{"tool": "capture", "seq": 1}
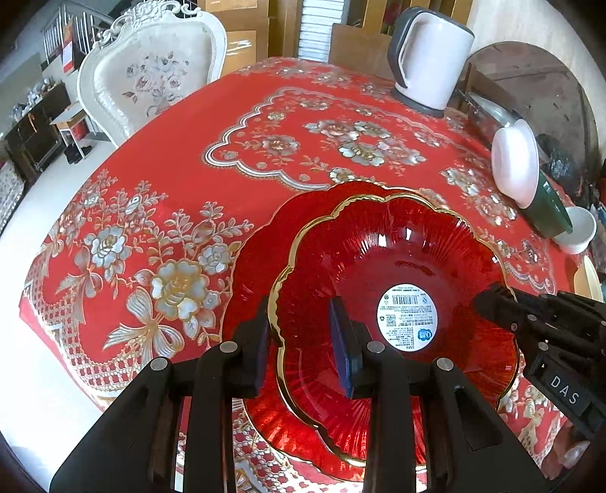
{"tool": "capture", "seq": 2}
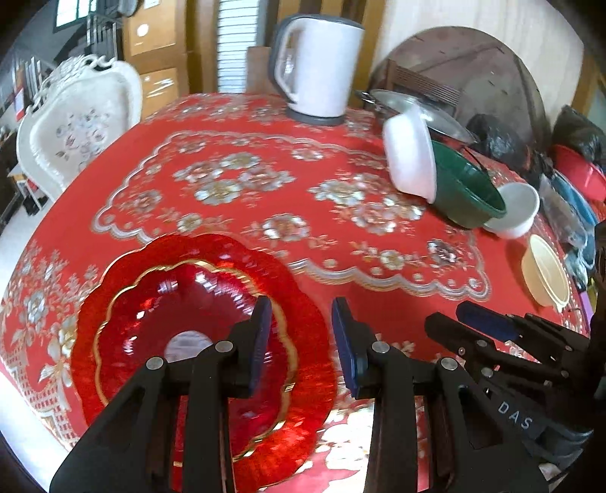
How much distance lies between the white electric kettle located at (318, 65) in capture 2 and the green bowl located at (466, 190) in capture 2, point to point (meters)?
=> 0.346
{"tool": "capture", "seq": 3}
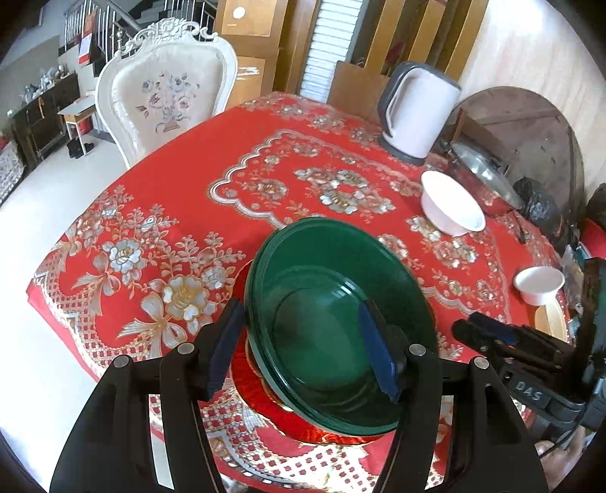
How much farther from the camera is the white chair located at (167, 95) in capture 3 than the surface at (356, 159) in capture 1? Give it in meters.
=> 0.276
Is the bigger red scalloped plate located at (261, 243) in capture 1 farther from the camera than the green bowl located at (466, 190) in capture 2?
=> No
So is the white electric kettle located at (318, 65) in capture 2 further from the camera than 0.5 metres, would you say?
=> No
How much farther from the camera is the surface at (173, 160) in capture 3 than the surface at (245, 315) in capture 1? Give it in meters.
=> 0.228
